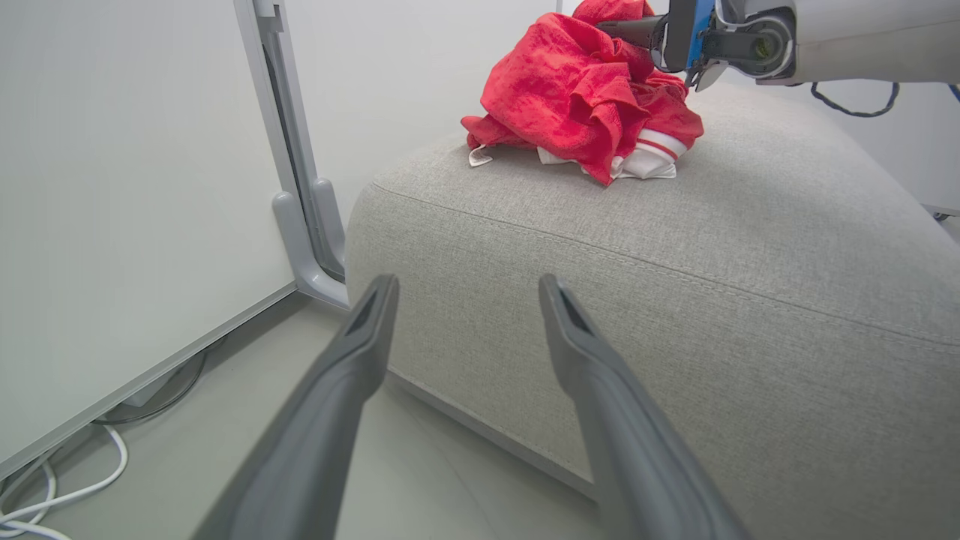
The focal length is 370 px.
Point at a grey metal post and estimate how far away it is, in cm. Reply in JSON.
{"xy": [300, 187], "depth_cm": 63.9}
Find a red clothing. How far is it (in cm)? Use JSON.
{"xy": [585, 90], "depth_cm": 29.5}
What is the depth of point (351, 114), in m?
0.67
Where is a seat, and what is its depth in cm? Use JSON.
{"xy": [676, 247], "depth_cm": 25.2}
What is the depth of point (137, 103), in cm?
40.5
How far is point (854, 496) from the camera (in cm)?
20.8
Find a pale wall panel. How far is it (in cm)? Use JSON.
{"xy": [112, 187], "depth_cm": 40.6}
